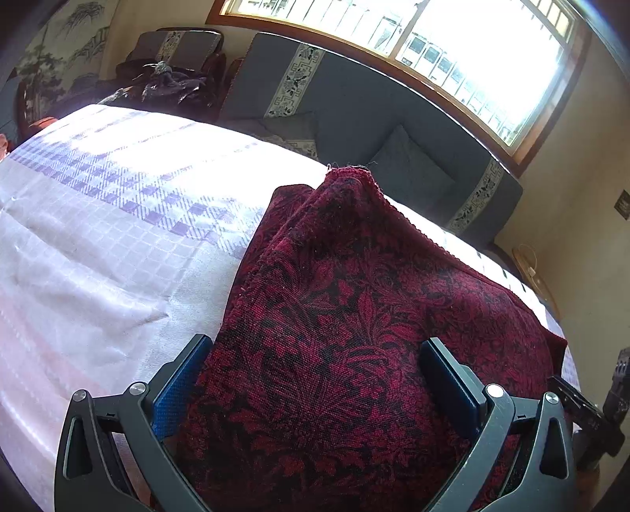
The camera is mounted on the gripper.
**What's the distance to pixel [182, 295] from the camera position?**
The depth is 12.0 cm.

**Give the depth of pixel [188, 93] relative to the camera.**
Close to 51.1 cm.

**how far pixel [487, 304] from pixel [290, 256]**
13.8 cm or so.

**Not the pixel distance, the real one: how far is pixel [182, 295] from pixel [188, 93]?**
Close to 73.0 cm.

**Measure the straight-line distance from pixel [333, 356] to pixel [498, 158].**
About 151.1 cm, straight-line.

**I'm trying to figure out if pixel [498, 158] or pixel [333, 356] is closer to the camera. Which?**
Pixel [333, 356], by the look of it.

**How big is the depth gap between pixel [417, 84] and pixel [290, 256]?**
74.0 cm, approximately.

